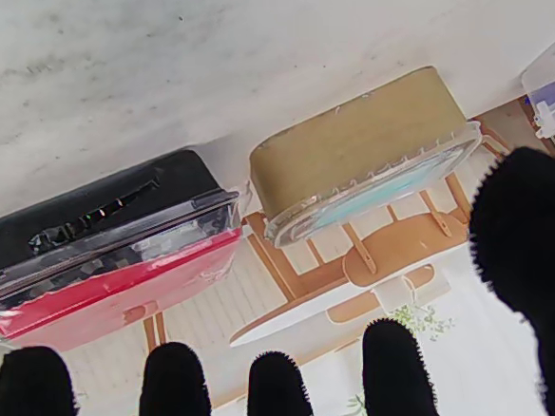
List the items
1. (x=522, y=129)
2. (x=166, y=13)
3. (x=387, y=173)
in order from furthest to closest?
1. (x=522, y=129)
2. (x=387, y=173)
3. (x=166, y=13)

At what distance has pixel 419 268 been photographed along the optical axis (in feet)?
2.06

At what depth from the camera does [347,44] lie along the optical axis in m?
0.28

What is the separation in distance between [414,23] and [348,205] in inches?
5.48

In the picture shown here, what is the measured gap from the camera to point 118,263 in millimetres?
281

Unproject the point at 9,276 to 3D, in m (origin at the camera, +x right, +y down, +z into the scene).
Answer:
(-0.129, 0.035, 0.264)

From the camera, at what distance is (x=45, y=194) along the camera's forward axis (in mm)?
278

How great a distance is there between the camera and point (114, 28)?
0.18m

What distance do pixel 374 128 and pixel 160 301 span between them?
7.32 inches

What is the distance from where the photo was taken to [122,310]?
0.34 metres

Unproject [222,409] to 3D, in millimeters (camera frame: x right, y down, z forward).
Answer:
(-58, 219, 551)

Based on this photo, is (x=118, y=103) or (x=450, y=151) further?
(x=450, y=151)

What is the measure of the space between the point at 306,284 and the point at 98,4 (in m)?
0.47

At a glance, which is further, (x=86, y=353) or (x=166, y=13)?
(x=86, y=353)

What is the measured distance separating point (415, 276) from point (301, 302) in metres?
0.15

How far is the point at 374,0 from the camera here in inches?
9.65

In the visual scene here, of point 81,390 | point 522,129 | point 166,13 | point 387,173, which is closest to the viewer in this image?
point 166,13

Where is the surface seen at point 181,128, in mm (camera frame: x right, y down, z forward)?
(-48, -40, 284)

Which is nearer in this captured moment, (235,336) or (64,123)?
(64,123)

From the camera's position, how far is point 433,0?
273 mm

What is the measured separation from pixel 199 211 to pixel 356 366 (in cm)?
35.9

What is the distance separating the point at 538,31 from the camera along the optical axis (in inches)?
15.95

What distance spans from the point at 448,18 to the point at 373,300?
37.3 centimetres
